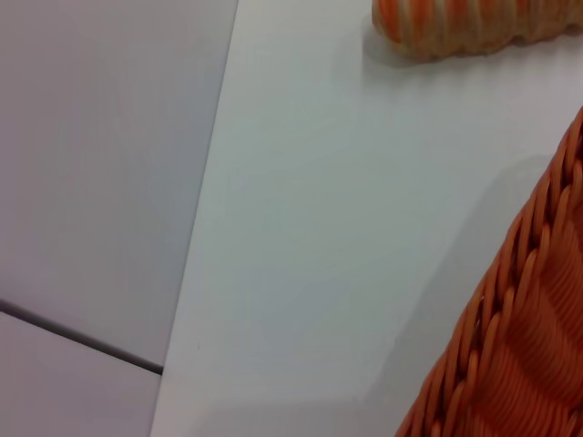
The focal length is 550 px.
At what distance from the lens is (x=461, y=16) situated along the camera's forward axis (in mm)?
297

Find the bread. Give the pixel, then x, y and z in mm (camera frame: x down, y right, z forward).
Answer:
[473,24], at (-105, 100, 297)

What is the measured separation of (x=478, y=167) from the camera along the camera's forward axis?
0.298 metres

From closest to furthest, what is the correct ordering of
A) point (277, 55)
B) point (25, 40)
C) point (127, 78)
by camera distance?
1. point (25, 40)
2. point (127, 78)
3. point (277, 55)

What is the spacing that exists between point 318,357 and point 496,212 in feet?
0.382

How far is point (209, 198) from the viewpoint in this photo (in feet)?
1.138

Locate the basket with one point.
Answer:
(519, 365)

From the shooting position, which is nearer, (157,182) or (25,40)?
(25,40)

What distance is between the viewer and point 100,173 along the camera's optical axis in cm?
26.3

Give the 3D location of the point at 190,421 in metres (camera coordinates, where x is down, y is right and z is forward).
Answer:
(0.104, -0.049, 0.288)

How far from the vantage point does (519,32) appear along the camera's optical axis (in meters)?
0.301

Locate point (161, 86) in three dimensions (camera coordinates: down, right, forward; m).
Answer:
(-0.076, -0.070, 0.316)

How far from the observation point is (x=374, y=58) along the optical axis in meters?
0.353

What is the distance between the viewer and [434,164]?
307 mm

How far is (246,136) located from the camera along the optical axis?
36.0 centimetres

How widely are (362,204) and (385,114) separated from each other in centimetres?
6.1

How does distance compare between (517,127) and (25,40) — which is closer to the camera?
(25,40)

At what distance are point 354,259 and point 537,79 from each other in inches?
5.59

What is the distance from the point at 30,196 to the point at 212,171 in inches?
5.74
